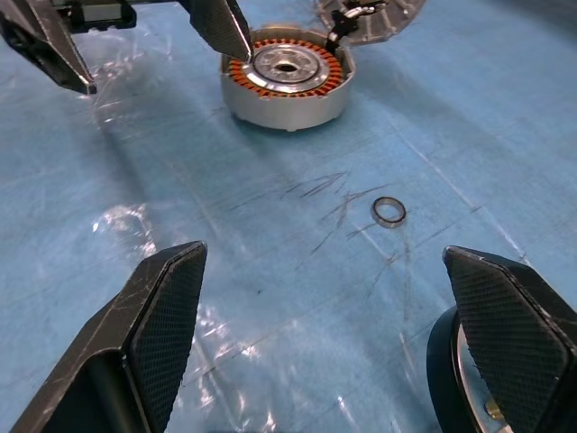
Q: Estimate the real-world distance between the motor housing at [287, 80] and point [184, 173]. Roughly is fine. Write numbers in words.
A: nine centimetres
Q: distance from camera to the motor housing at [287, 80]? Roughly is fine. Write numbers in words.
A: twenty-two centimetres
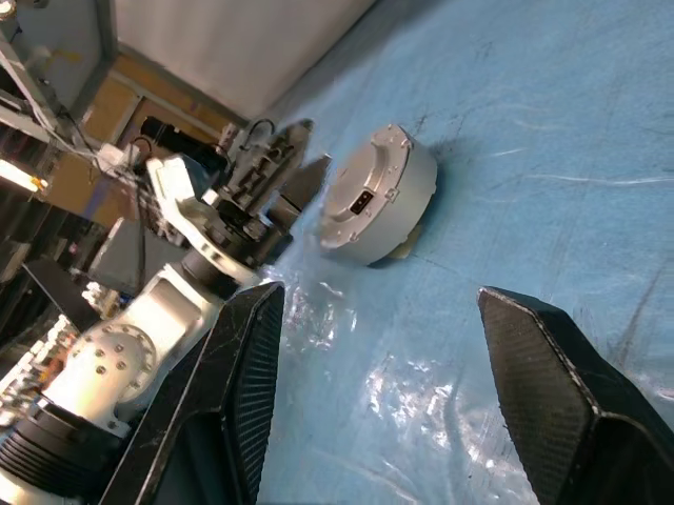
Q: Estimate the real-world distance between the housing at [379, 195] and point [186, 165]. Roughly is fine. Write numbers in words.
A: fourteen centimetres
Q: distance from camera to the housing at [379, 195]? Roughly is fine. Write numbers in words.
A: twenty-five centimetres
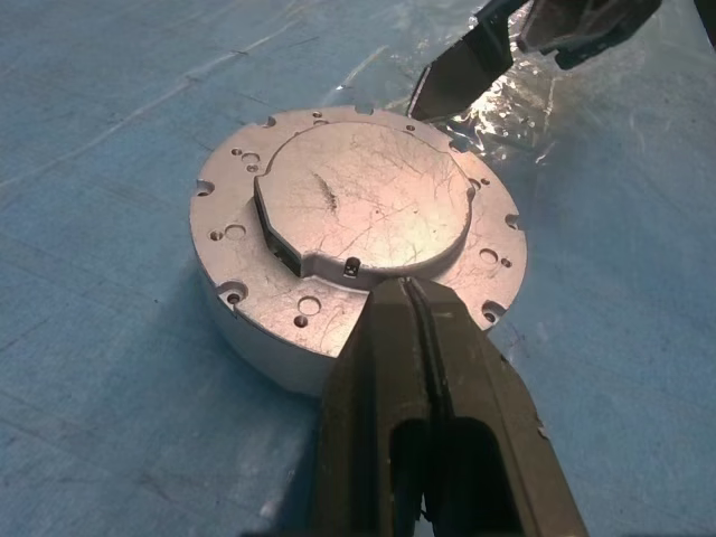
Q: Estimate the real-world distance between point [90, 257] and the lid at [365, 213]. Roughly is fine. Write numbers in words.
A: nine centimetres
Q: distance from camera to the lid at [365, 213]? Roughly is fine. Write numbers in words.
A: eleven centimetres
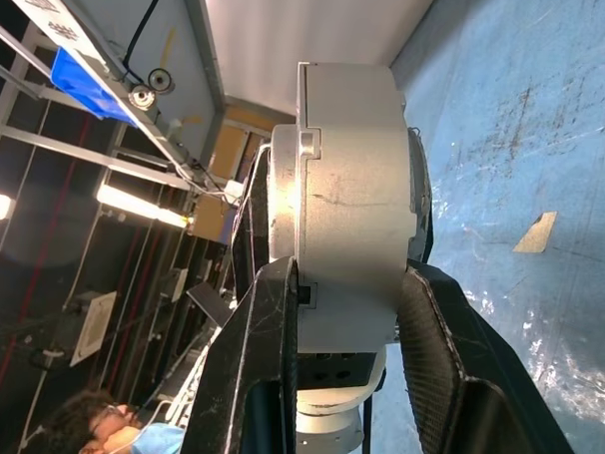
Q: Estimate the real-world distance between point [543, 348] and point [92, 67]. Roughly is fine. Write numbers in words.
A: fifty-one centimetres
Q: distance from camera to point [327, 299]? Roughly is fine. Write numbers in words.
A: nine centimetres
